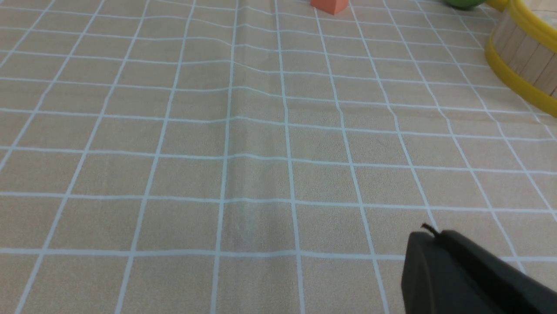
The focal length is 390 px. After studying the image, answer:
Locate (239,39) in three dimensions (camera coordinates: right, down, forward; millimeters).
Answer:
(-43, -125, 403)

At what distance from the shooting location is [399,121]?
1.120 ft

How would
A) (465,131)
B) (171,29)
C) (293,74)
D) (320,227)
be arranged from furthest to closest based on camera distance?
(171,29), (293,74), (465,131), (320,227)

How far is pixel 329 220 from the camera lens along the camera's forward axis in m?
0.259

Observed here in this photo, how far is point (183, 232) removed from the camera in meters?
0.240

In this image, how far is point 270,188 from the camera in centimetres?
27.2

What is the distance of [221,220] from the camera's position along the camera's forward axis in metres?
0.249

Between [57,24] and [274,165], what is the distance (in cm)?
27.6

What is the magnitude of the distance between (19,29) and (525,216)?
1.524 ft

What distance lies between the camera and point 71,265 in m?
0.218

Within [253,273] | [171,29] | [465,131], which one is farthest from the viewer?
[171,29]

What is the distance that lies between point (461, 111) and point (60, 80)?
1.155ft

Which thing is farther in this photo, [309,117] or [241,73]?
[241,73]

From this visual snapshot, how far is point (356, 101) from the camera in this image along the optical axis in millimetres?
354

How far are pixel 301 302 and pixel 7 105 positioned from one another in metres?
0.265

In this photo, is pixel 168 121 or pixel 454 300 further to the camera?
pixel 168 121

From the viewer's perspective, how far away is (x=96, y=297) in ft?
0.679

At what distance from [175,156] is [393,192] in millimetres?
159

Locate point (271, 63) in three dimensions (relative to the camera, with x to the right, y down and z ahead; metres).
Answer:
(-0.009, -0.095, 0.381)

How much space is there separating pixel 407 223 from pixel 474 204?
0.059 m

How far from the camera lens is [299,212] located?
26.1 centimetres

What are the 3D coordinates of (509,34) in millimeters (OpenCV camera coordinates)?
(233, -130, 402)

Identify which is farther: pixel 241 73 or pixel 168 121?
pixel 241 73
